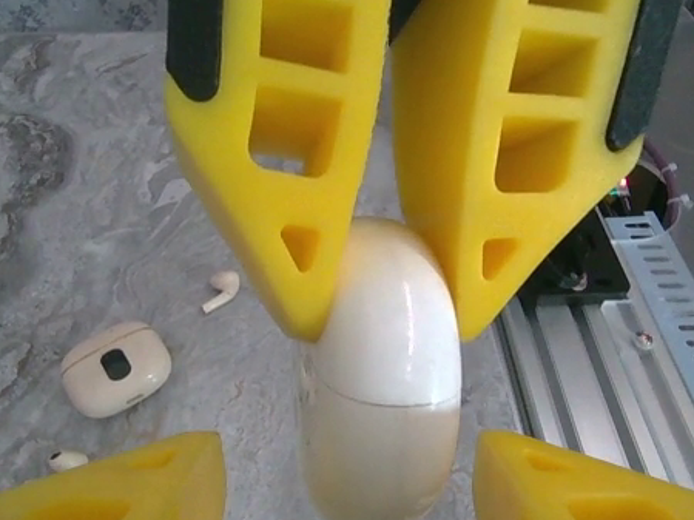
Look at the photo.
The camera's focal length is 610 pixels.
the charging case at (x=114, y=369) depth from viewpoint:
31.1 centimetres
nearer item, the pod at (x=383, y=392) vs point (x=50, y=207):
the pod at (x=383, y=392)
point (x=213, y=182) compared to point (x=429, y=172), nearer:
point (x=213, y=182)
